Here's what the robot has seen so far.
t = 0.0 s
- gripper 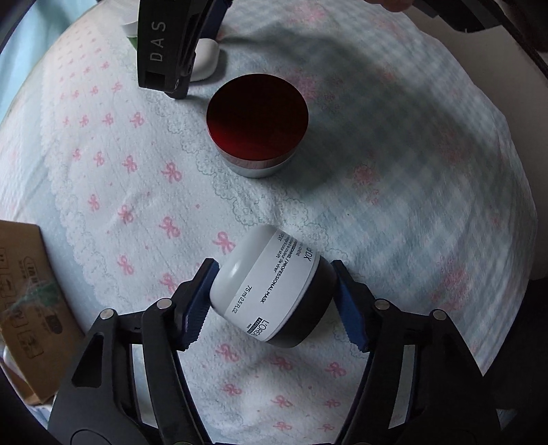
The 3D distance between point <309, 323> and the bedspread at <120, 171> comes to 0.143 meters.
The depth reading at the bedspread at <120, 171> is 0.111 meters.
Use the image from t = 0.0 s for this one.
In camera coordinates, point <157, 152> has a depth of 0.113 meters.
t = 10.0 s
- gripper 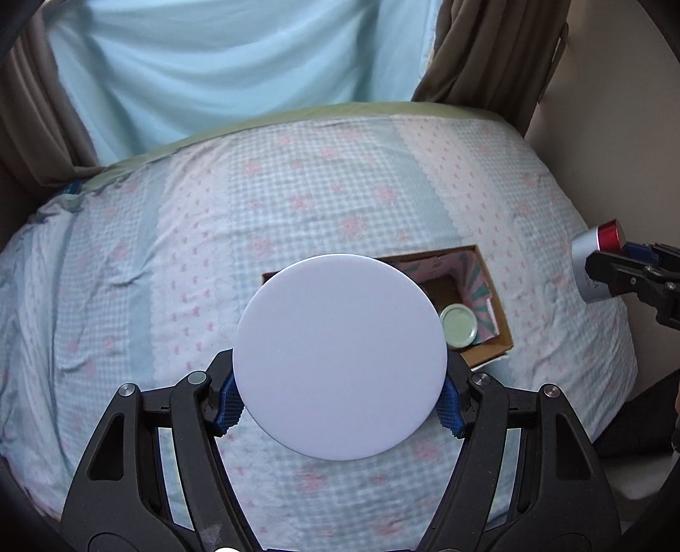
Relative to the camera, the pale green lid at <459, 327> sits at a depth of 0.342 meters.
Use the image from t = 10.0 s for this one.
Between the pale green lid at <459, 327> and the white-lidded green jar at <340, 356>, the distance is 0.319 meters.
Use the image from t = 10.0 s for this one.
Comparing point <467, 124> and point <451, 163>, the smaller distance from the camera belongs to point <451, 163>.
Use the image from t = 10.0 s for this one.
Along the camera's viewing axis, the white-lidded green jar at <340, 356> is 0.081 meters out.
